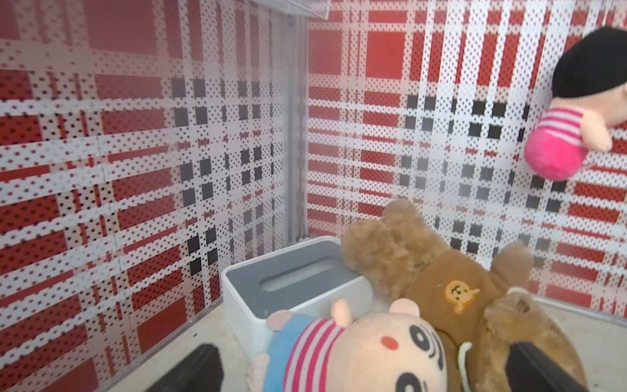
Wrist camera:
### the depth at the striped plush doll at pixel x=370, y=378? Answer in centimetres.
23.1 cm

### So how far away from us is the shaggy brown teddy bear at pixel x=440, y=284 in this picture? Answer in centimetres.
34.6 cm

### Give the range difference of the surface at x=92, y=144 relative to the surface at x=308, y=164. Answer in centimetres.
-30.9 cm

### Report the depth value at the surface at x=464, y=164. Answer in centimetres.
50.2 cm

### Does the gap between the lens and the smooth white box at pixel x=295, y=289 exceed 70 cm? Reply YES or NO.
NO

